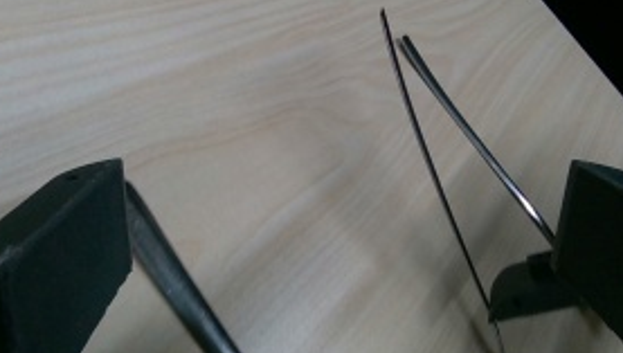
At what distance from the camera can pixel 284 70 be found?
0.198 metres

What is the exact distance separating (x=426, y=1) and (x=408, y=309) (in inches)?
7.93

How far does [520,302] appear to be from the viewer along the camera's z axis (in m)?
0.163

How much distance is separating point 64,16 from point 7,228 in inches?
4.33

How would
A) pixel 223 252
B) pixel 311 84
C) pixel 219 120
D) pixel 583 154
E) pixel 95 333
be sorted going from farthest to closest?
pixel 583 154, pixel 311 84, pixel 219 120, pixel 223 252, pixel 95 333

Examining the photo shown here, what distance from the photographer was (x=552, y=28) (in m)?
0.405

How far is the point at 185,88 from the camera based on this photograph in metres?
0.165

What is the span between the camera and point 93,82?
0.146 m

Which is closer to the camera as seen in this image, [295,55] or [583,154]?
[295,55]

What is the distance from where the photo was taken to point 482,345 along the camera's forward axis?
0.631 feet

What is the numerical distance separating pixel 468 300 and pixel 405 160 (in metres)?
0.063

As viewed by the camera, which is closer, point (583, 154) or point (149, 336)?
point (149, 336)

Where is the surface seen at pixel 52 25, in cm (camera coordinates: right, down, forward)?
(-8.0, -4.7, 14.7)

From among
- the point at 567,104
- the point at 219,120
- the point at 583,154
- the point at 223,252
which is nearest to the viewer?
the point at 223,252

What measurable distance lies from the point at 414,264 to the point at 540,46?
0.263 m

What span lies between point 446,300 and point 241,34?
13.2 cm

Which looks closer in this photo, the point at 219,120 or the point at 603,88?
the point at 219,120

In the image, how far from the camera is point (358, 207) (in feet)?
0.615

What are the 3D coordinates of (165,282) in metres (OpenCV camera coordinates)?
(-0.040, 0.029, 0.133)

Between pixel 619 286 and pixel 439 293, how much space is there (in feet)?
0.371

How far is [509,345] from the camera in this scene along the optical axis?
0.660 ft

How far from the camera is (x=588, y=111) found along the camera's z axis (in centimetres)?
36.4

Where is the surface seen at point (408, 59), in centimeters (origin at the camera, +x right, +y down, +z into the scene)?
(5.1, -6.2, 25.6)
